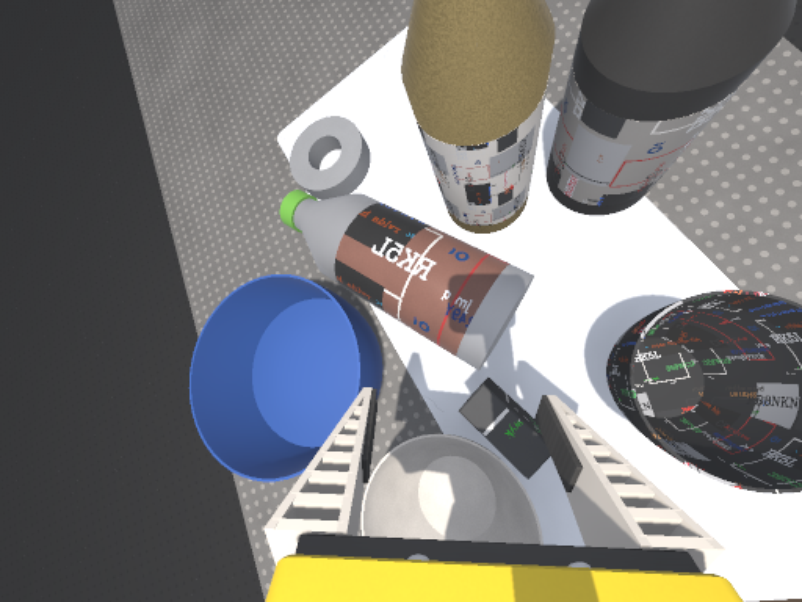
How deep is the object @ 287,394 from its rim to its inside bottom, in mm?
53
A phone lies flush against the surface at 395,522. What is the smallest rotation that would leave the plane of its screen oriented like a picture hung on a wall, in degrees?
29
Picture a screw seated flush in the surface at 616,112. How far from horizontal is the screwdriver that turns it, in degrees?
1
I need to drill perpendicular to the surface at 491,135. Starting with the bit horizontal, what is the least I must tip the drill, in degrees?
0
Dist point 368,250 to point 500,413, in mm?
115
